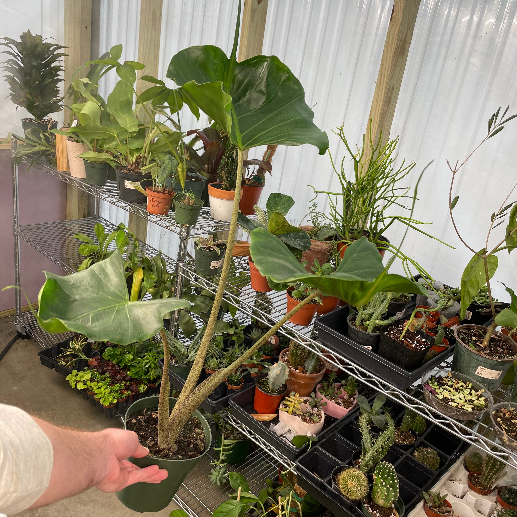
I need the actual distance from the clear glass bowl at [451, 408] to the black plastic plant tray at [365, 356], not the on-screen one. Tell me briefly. Straight line: 0.22 meters.
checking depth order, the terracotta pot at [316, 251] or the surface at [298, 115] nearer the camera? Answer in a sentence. It's the surface at [298, 115].
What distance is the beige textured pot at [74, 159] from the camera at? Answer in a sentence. Its depth is about 2.29 meters.
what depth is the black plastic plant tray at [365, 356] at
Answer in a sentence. The depth is 1.55 meters.
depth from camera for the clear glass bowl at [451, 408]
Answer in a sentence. That's 1.44 meters.
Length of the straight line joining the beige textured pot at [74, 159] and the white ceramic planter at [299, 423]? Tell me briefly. Straight line: 1.18 meters.
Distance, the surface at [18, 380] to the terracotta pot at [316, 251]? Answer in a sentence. It's about 1.33 meters.
